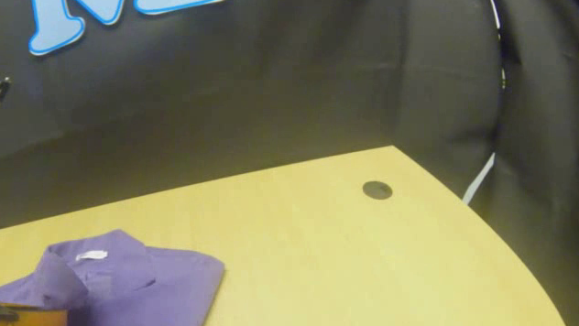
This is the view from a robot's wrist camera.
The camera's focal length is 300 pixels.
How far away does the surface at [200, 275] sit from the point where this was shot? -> It's about 33.3 centimetres away.
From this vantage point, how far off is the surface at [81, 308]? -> Estimated at 27.0 centimetres.
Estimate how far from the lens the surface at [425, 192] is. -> Maybe 51.8 centimetres.
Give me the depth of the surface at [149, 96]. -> About 44.6 centimetres from the camera.
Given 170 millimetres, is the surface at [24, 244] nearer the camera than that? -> No.
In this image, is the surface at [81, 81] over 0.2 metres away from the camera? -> Yes.
